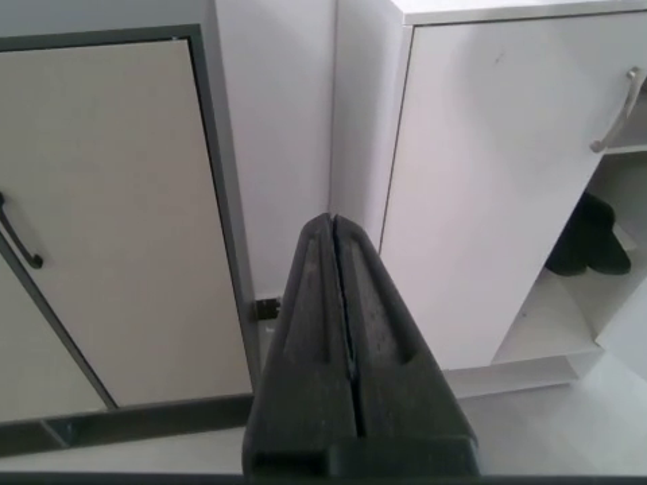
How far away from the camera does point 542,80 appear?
455mm

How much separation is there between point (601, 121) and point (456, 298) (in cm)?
31.4

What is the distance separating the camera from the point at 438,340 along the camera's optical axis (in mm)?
791

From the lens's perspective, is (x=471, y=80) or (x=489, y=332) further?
(x=489, y=332)

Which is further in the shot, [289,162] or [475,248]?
[289,162]

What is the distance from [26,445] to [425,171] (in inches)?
37.82

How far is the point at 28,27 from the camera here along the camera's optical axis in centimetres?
36.5

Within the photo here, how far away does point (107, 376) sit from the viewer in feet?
2.363

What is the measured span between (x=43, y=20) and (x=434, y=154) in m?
0.397

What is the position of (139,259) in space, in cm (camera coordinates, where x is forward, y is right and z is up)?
(54.2, -23.1, -2.1)

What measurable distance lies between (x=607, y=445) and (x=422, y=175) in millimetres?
828

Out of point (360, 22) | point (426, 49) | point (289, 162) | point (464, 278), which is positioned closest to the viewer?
point (426, 49)

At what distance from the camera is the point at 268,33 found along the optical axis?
2.179ft

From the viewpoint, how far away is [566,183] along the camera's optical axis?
0.565m

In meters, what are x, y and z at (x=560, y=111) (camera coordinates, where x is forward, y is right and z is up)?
(0.486, 0.249, 0.139)

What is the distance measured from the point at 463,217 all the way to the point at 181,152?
13.81 inches

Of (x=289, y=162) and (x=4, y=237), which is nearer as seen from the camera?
(x=4, y=237)

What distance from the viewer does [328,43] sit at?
0.693m

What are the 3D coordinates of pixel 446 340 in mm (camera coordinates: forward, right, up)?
(798, 216, -173)

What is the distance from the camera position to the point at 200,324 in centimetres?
65.4

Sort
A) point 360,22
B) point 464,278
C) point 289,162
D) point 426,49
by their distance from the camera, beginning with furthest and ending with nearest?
point 289,162
point 464,278
point 360,22
point 426,49

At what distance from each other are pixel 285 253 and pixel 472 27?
67.5 cm

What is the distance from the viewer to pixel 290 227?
952mm
